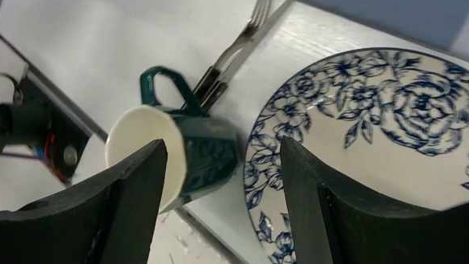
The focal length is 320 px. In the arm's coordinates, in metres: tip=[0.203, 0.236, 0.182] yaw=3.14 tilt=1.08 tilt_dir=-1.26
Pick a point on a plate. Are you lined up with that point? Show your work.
Plate: pixel (377, 125)
Where the gripper would land if it went straight down: (314, 143)
Offset right in the image ≈ 0.053 m
Offset up in the image ≈ 0.013 m
Image right, in the arm's axes = (cos(yaw), sin(yaw)) = (cos(3.14), sin(3.14)) = (-1.000, 0.002)
Image up, in the arm's axes = (-sin(yaw), cos(yaw)) = (-0.002, -1.000)
Move = offset right · image right + offset up · image up = 0.053 · (-1.000, 0.002) + 0.013 · (-0.002, -1.000) = (-0.053, -0.013) m
Target = tip + move = (0.203, 0.236) + (-0.053, -0.013) = (0.150, 0.223) m
Length of the move = √((-0.053)² + (-0.013)²) = 0.055 m
Lined up (within 0.02 m)? 0.055 ≥ 0.02, so no
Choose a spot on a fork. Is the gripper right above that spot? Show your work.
Fork: pixel (245, 37)
Where the gripper would land if it went straight down: (314, 143)
Offset right in the image ≈ -0.066 m
Offset up in the image ≈ 0.108 m
Image right, in the arm's axes = (cos(yaw), sin(yaw)) = (cos(3.14), sin(3.14)) = (-1.000, 0.002)
Image up, in the arm's axes = (-sin(yaw), cos(yaw)) = (-0.002, -1.000)
Move = offset right · image right + offset up · image up = -0.066 · (-1.000, 0.002) + 0.108 · (-0.002, -1.000) = (0.066, -0.108) m
Target = tip + move = (0.203, 0.236) + (0.066, -0.108) = (0.269, 0.128) m
Length of the move = √(0.066² + (-0.108)²) = 0.127 m
Lined up (within 0.02 m)? 0.127 ≥ 0.02, so no
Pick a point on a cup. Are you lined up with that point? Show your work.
Cup: pixel (193, 149)
Where the gripper would land if it went straight down: (314, 143)
Offset right in the image ≈ -0.063 m
Offset up in the image ≈ -0.004 m
Image right, in the arm's axes = (cos(yaw), sin(yaw)) = (cos(3.14), sin(3.14)) = (-1.000, 0.002)
Image up, in the arm's axes = (-sin(yaw), cos(yaw)) = (-0.002, -1.000)
Move = offset right · image right + offset up · image up = -0.063 · (-1.000, 0.002) + (-0.004) · (-0.002, -1.000) = (0.063, 0.004) m
Target = tip + move = (0.203, 0.236) + (0.063, 0.004) = (0.266, 0.240) m
Length of the move = √(0.063² + 0.004²) = 0.063 m
Lined up (within 0.02 m)? 0.063 ≥ 0.02, so no
